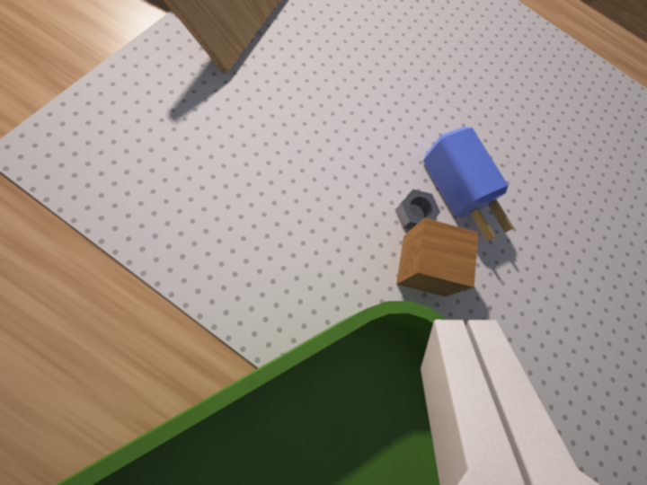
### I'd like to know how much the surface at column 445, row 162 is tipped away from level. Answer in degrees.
89

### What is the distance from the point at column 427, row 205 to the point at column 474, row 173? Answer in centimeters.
2.8

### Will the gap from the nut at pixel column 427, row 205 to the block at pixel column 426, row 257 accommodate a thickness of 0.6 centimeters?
No

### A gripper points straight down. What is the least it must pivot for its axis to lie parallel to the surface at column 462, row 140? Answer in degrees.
90

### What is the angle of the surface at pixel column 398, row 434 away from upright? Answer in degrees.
90

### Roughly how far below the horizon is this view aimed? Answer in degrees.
70

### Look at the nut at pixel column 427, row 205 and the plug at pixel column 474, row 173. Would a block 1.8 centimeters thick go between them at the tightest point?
No

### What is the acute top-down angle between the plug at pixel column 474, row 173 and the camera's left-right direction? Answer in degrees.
64

